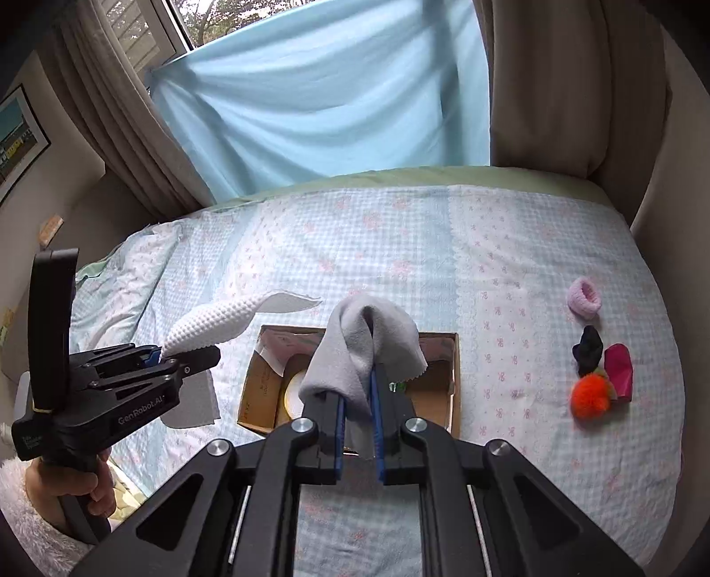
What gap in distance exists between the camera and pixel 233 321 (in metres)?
0.17

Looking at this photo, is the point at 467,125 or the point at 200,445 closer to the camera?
the point at 200,445

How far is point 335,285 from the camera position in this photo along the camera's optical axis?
576mm

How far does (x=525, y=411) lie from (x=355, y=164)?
39.27 inches

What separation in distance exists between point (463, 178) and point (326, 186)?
405mm

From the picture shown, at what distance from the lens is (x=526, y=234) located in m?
0.51

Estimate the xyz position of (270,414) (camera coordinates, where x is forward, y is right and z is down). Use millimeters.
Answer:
(431, -149, 193)

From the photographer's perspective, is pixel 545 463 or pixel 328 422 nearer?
pixel 328 422

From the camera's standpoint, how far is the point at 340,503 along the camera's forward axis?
1.141 feet

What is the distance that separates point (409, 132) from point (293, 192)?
467mm

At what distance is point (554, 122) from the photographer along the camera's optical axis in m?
0.45

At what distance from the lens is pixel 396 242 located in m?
0.59

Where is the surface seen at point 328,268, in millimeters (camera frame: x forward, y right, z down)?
(604, -63, -79)

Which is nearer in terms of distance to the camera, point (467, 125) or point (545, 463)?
point (545, 463)

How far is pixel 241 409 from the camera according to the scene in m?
0.37

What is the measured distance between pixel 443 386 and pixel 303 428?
0.38m

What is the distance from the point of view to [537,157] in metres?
0.59

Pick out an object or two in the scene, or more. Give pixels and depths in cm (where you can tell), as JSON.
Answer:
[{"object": "orange pompom", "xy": [590, 394]}, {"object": "pink scrunchie", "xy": [584, 294], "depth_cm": 37.1}, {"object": "grey microfibre cloth", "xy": [355, 351], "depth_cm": 12.2}, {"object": "bedspread", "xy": [399, 249], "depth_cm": 58.1}]
